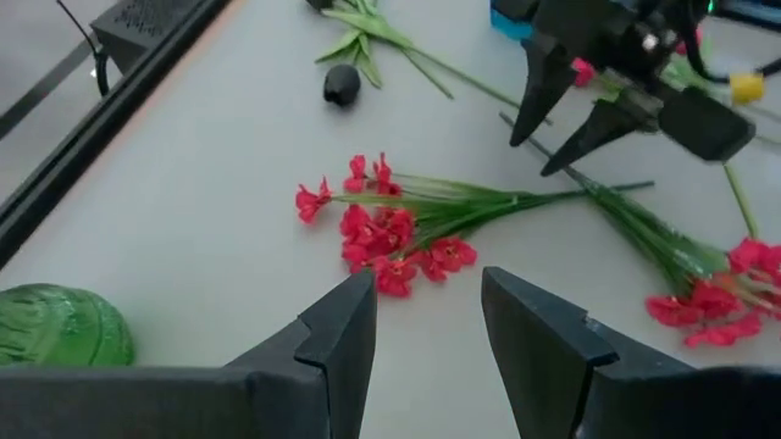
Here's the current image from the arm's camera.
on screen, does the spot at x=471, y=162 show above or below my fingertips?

The spot at x=471, y=162 appears above the fingertips in the photo.

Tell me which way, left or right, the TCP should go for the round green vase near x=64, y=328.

The answer is left.

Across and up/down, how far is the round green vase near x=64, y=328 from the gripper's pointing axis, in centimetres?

It's 19.0 cm left and 7.1 cm down.

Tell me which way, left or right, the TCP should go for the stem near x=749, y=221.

The answer is right.

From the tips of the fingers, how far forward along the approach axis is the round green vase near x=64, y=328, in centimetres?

Around 8.3 cm forward.

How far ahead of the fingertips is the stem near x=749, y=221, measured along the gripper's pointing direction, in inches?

About 10.4 in along the axis.

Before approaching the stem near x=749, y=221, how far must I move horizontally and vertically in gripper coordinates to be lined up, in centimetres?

It's 33.5 cm right and 7.2 cm down.

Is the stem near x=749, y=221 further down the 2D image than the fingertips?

No.

